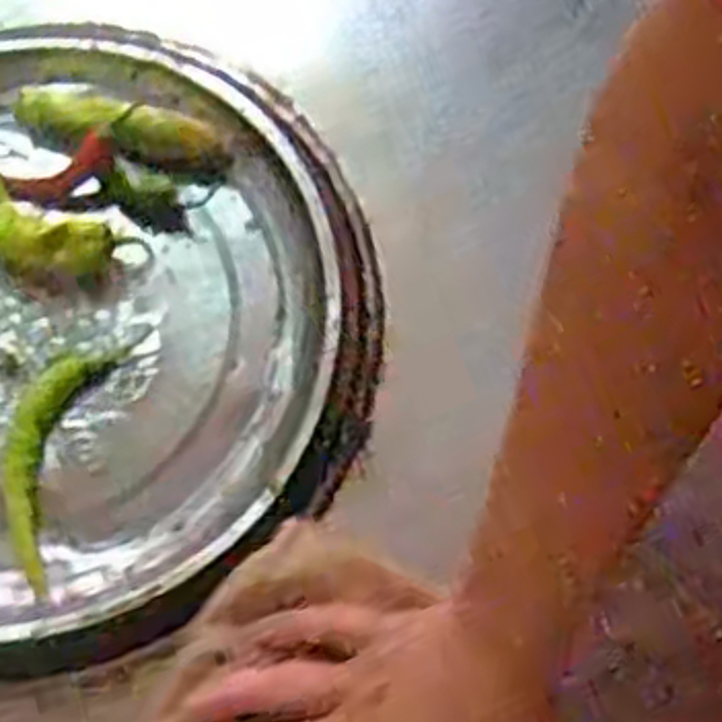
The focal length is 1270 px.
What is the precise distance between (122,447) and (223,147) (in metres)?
0.16

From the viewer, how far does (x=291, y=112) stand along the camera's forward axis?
64.7 cm

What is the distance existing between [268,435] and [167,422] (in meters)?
0.05

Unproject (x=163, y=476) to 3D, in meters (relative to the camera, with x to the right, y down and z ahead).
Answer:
(-0.090, 0.052, 0.594)

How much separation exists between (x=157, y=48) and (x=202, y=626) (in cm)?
29.5

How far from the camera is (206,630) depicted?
55.9 centimetres

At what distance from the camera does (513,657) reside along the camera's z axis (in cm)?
50.9

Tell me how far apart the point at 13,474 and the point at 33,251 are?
0.11 metres

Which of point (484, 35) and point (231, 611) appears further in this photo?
point (484, 35)

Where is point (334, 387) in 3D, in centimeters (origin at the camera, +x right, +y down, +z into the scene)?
(-1.2, 1.2, 59.7)

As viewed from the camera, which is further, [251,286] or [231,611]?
[251,286]

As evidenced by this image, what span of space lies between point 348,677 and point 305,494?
0.276 ft

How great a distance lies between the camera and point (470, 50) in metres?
0.68

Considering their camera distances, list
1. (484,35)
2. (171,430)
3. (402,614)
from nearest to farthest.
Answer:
(402,614) → (171,430) → (484,35)

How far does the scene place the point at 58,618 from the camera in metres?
0.56

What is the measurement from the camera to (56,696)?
0.55 meters

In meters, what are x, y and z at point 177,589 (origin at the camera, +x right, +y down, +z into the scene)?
(-0.079, 0.097, 0.566)

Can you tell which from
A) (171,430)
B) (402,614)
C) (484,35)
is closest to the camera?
(402,614)

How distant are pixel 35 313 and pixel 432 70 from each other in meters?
0.24

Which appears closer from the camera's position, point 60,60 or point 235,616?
point 235,616

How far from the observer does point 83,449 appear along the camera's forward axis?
1.962 ft

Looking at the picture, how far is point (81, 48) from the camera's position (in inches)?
25.68

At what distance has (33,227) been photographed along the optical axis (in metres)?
0.63
